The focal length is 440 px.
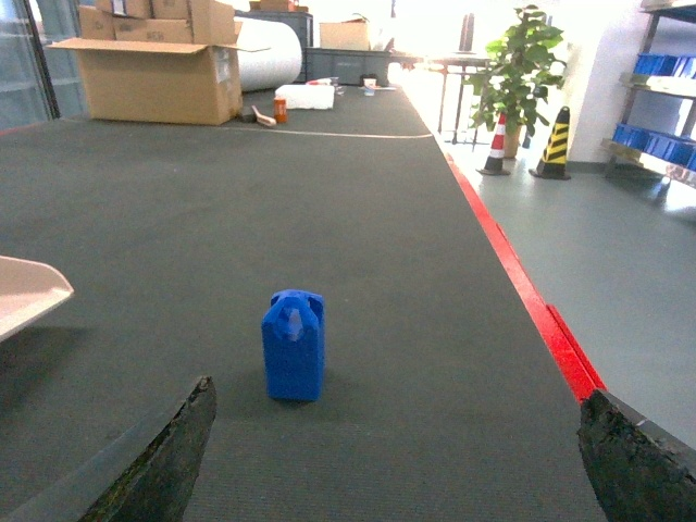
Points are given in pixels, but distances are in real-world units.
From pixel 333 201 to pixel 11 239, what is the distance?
530mm

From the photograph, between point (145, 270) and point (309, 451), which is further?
point (145, 270)

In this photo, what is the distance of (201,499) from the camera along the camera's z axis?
292 mm

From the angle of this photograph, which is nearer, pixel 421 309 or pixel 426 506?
pixel 426 506

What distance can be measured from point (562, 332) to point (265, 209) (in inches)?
21.56

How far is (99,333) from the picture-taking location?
45.5 centimetres

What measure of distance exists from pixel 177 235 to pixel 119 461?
668 millimetres

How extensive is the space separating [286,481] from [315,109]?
1.81 m

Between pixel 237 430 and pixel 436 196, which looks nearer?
pixel 237 430

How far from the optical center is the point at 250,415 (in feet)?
1.17

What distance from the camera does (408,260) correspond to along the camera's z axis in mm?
641

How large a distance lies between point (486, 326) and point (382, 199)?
0.45m

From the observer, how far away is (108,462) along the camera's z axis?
72 mm

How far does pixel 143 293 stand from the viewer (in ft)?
1.74

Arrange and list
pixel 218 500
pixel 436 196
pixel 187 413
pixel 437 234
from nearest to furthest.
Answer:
pixel 187 413 → pixel 218 500 → pixel 437 234 → pixel 436 196

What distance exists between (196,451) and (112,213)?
78.9 centimetres

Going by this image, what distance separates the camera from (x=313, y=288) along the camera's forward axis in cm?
55.3

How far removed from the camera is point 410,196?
35.70 inches

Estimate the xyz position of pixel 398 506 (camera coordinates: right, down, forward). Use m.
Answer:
(0.029, 0.163, 0.295)

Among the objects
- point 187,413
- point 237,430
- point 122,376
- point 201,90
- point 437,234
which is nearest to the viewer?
point 187,413

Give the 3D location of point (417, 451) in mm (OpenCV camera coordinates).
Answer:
(47, 142, 334)

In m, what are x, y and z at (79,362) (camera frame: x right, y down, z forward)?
(-0.269, 0.091, 0.415)

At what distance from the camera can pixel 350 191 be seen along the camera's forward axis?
2.995 feet
